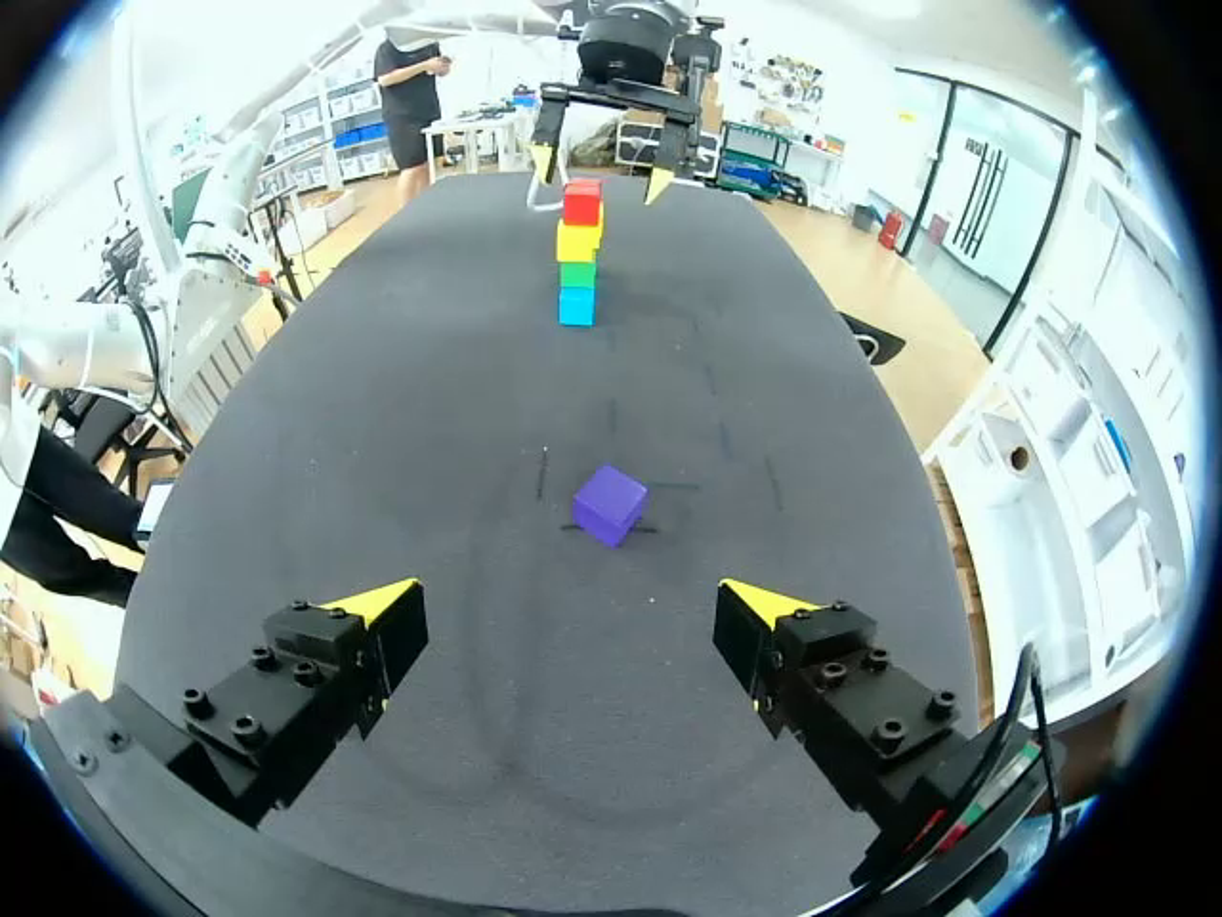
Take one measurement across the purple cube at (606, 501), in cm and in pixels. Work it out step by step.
True size ≈ 3.4 cm
Opposite edges: (585, 485), (635, 523)
Apparent size = √((635 − 585)² + (523 − 485)²) = 63 px
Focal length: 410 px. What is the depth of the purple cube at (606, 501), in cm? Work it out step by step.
Depth = focal length × true size ÷ apparent size = 410 × 3.4 ÷ 63 = 22.1 cm
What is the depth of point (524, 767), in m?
0.15
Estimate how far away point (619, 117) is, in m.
2.70
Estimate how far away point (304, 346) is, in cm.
34.3
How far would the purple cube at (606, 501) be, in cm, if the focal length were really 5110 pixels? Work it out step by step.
Depth = focal length × true size ÷ apparent size = 5110 × 3.4 ÷ 63 = 275.8 cm
